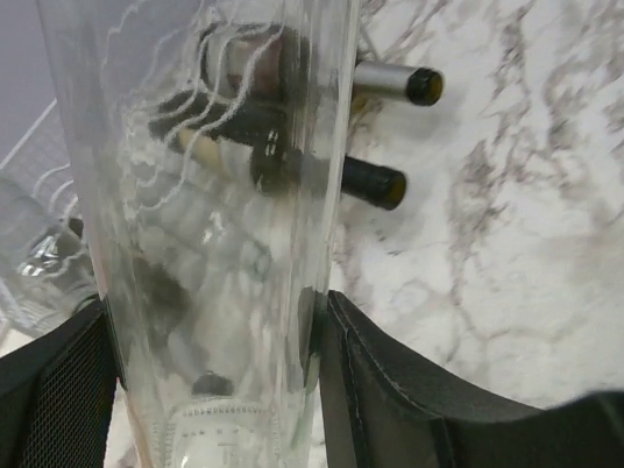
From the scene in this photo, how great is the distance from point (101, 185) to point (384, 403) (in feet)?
0.199

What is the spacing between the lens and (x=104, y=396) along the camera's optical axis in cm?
11.1

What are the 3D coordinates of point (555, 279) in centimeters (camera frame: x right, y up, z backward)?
(14.4, -2.8, -32.2)

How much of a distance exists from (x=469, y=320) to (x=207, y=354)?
256 millimetres

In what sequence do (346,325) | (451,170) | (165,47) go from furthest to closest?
(451,170), (346,325), (165,47)

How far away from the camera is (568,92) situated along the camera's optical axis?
38.9 cm

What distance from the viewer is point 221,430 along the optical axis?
121mm

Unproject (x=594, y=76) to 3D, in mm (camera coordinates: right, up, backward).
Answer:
(198, 112, -386)

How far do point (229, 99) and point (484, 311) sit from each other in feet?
0.941

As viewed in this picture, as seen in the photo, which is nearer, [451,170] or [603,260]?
[603,260]

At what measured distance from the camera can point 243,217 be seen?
0.092 meters

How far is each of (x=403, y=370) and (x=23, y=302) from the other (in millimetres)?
325

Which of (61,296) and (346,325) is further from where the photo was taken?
(61,296)

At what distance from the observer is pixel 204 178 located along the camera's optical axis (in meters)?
0.087

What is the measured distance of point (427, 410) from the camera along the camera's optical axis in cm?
6.9

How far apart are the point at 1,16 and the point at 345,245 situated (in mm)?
523

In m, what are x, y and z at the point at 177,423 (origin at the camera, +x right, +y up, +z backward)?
(-0.033, -0.046, -0.119)

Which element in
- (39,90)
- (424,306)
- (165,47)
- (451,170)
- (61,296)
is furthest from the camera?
(39,90)

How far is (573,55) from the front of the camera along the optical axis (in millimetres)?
405

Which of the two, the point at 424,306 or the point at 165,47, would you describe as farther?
the point at 424,306

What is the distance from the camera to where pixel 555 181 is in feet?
1.171

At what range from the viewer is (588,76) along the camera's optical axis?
1.274 feet

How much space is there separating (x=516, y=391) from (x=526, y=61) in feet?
0.862
